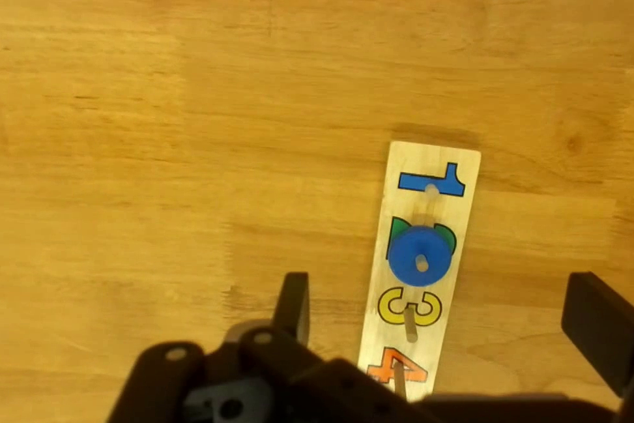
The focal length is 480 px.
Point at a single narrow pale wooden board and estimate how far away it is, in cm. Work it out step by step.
Position in the image: (430, 337)
Endpoints: (372, 262), (456, 278)
Span in the image = √((456 - 372)² + (278 - 262)²) = 86 px
True span ≈ 5.4 cm
Depth = focal length · true span / span in the image = 480 · 5.4 / 86 = 30.1 cm
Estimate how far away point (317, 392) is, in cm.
8.8
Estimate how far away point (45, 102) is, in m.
0.281
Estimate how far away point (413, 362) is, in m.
0.321
